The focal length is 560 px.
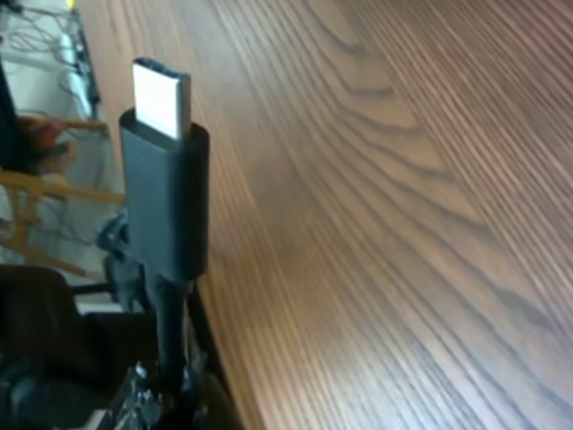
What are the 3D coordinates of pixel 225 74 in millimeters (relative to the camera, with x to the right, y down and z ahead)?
(-49, -113, 438)

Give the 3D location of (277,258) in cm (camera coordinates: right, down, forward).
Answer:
(-0.8, 2.9, 37.3)

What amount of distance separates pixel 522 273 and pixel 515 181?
4.2cm

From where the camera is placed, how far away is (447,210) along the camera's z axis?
0.298 meters

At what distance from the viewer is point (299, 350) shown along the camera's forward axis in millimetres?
351

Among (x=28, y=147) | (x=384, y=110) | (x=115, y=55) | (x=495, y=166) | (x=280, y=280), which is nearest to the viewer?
(x=495, y=166)

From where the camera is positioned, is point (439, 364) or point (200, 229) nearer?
point (200, 229)

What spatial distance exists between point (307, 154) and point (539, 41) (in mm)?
143

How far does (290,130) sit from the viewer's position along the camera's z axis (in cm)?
38.2

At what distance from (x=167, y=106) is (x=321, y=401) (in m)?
0.290

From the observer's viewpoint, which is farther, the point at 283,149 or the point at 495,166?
the point at 283,149

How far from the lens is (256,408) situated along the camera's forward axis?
37.0 centimetres

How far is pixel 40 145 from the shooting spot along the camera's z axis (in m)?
2.027

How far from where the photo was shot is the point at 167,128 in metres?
0.077

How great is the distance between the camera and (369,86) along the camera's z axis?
34.1cm

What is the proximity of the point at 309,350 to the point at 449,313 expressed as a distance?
3.63 inches

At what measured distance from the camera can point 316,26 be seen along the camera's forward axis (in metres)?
0.376

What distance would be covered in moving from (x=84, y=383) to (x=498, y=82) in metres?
0.268

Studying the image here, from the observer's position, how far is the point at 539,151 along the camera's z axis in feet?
0.889

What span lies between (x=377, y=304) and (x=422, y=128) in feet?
0.322

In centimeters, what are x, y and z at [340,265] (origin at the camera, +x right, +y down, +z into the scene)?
(3.0, 2.9, 33.8)

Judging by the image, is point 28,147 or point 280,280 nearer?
point 280,280

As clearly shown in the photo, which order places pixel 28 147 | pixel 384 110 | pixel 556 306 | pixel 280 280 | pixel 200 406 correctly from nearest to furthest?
pixel 200 406, pixel 556 306, pixel 384 110, pixel 280 280, pixel 28 147
